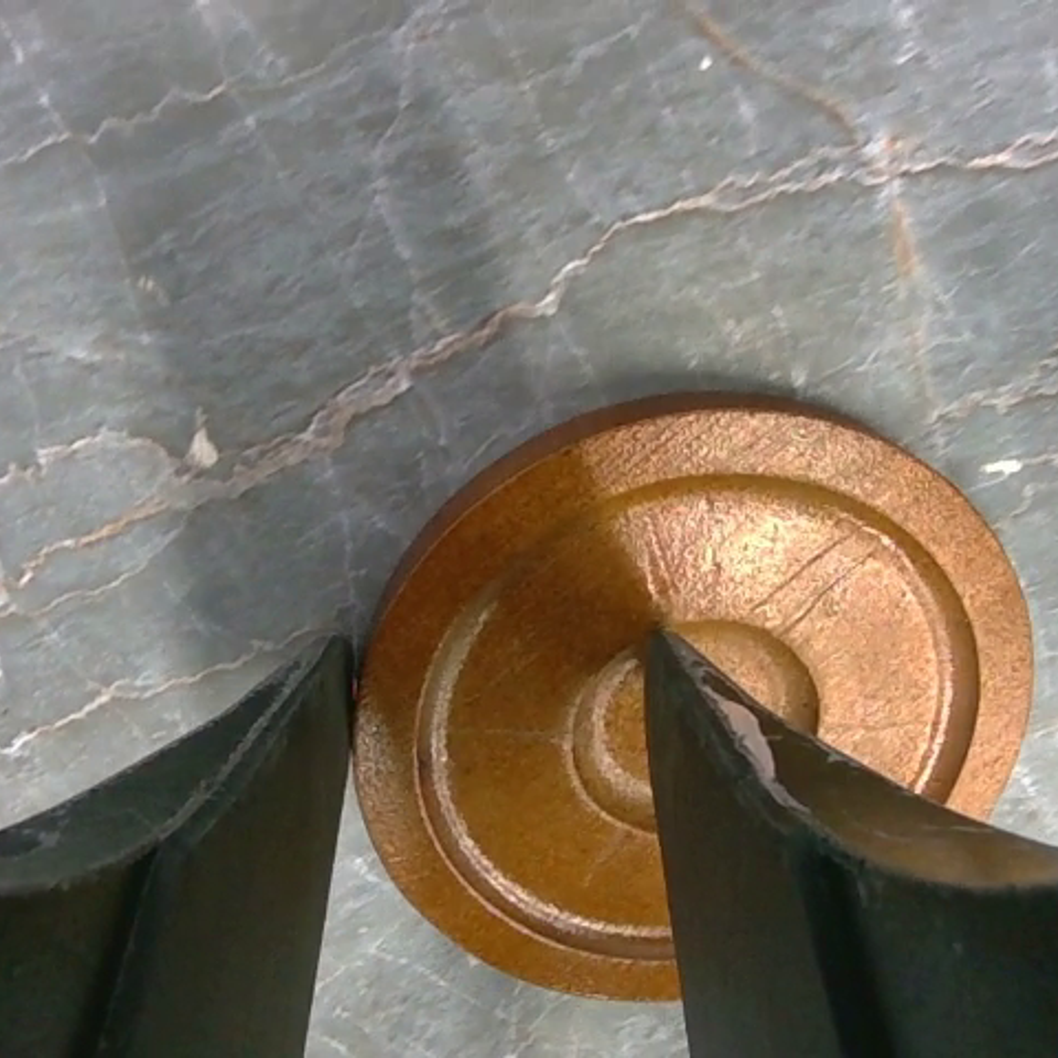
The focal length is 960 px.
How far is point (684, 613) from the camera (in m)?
0.146
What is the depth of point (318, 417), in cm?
13.7
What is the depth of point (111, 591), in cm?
14.4
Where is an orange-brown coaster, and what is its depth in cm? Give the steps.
Location: (708, 516)
Edges: (378, 850), (968, 505)
Size in the image = sqrt((968 - 378)^2 + (850 - 505)^2) = 683 px
Actual size: about 10.7 cm
Depth = focal length * actual size / size in the image = 960 * 10.7 / 683 = 15.0 cm
